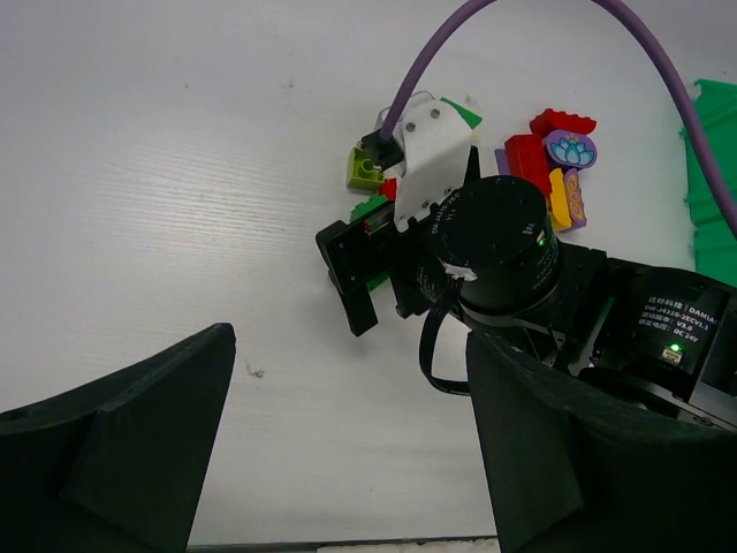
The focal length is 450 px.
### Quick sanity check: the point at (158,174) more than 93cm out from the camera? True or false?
false

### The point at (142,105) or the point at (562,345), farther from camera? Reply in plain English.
Probably the point at (142,105).

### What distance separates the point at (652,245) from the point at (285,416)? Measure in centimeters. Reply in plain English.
Roughly 45.0cm.

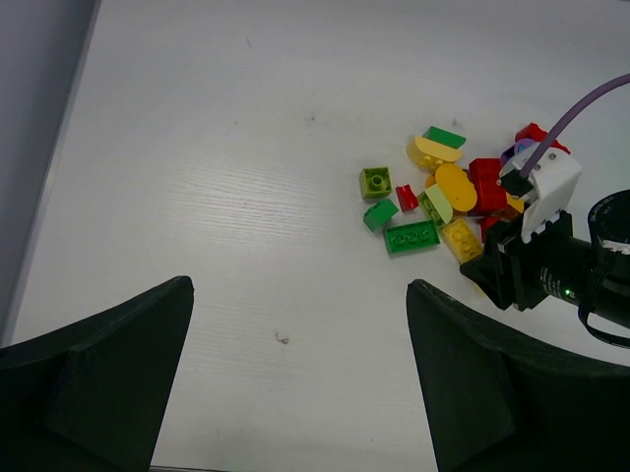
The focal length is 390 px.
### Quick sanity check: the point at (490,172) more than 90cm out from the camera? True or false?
false

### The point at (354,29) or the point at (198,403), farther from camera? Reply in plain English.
Probably the point at (354,29).

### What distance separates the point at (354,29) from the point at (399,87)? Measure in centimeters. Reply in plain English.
Roughly 10.2cm.

